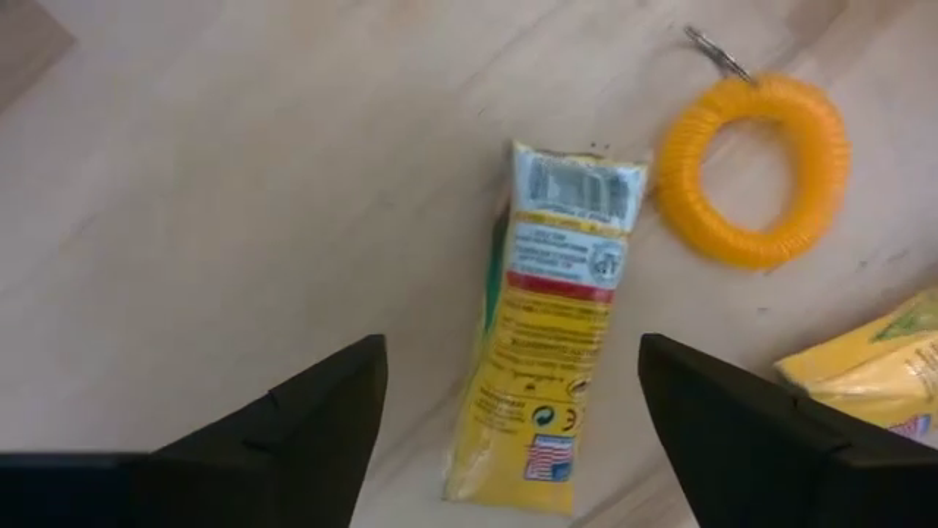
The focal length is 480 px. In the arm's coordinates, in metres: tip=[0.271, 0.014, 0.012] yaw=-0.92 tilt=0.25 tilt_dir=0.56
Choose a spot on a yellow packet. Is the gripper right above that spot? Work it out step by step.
Yellow packet: pixel (564, 225)
Where the gripper would land: (515, 348)
Offset right in the picture: about 0.012 m
Offset up in the picture: about 0.029 m
Picture right, in the arm's axes = (cos(yaw), sin(yaw)) = (cos(-0.92), sin(-0.92)) = (0.606, -0.796)
Picture up, in the arm's axes = (-sin(yaw), cos(yaw)) = (0.796, 0.606)
Move = offset right * picture right + offset up * picture up = 0.012 * (0.606, -0.796) + 0.029 * (0.796, 0.606) = (0.030, 0.008) m
Goal = tip + move = (0.271, 0.014) + (0.030, 0.008) = (0.301, 0.022) m
Distance to move = sqrt(0.030^2 + 0.008^2) = 0.031 m
Lined up (within 0.02 m)? 0.031 >= 0.02, so no
